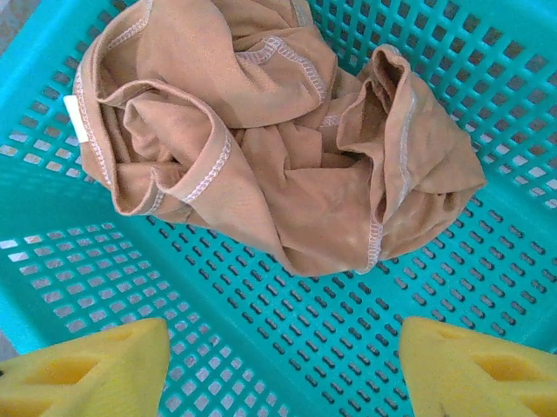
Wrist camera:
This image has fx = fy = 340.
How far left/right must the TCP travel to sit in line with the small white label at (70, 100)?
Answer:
11 cm left
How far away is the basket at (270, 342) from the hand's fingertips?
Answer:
16 cm
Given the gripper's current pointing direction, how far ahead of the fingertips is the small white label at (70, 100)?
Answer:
12 cm
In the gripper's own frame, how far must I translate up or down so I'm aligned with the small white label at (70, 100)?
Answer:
4 cm up
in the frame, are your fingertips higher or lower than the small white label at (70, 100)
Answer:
lower
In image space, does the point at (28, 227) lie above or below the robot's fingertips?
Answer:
above
